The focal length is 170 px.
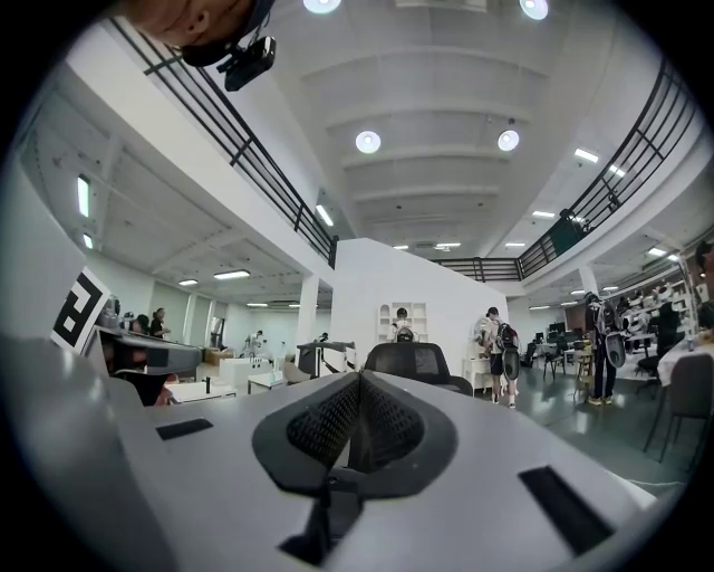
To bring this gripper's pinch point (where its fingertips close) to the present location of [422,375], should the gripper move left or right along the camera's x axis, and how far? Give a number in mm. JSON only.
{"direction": "right", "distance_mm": 249}

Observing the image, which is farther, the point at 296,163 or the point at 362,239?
the point at 362,239

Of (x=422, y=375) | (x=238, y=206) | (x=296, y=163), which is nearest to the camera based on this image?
(x=422, y=375)

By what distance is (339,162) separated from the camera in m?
4.506

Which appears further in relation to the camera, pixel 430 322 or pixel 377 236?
pixel 377 236

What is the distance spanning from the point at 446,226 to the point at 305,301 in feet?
20.728

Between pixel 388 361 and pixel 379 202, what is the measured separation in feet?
20.739

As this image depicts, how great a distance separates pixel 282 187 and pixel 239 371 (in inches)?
168.64

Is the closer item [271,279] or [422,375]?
[422,375]

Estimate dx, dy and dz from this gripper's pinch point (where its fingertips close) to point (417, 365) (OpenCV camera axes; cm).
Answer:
(23.6, 26.0, 52.7)

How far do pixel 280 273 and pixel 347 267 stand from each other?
168.6 cm

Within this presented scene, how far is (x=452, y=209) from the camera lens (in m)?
5.645

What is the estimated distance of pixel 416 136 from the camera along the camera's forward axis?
11.848 ft

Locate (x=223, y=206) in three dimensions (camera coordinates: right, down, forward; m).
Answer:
(-1.488, -0.892, 1.422)

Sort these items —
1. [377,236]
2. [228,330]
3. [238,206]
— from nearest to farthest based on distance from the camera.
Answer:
[238,206] → [228,330] → [377,236]

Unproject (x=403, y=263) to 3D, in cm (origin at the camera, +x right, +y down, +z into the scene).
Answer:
(97.1, -59.0, 382.8)

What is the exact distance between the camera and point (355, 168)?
4706mm

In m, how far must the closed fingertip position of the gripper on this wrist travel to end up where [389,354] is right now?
0.646

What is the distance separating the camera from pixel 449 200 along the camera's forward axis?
535.3cm

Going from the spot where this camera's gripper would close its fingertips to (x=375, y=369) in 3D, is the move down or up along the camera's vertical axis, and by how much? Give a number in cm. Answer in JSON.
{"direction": "down", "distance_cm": 29.1}

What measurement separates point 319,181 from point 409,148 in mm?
2785

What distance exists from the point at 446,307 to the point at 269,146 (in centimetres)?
457.7

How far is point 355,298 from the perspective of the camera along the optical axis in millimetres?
3851

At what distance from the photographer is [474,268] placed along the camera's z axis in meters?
4.930

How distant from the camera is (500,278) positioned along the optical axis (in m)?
4.555

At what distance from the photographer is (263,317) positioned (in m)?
6.106

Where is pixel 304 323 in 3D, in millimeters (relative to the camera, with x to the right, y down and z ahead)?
(-1066, 648, 3019)
